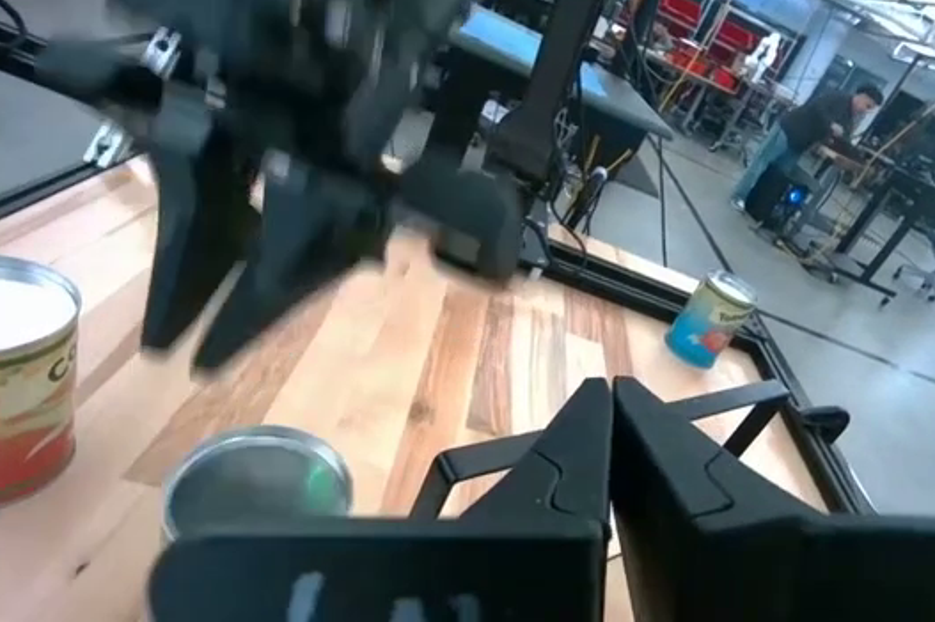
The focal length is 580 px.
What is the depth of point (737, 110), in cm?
512.6
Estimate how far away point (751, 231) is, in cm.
514.8
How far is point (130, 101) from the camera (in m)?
0.213
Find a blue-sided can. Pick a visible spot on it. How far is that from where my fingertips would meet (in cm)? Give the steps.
Where the fingertips would meet: at (607, 406), depth ≈ 10.9 cm
Blue-sided can: at (715, 312), depth ≈ 64.3 cm
Forward = object depth − fingertip depth = 64.3 − 10.9 = 53.4 cm
Right of the fingertips ≈ 17.3 cm
Down from the fingertips ≈ -1.4 cm
Total distance = √(forward² + right² + down²) = √(53.4² + 17.3² + (-1.4)²) = 56.1 cm
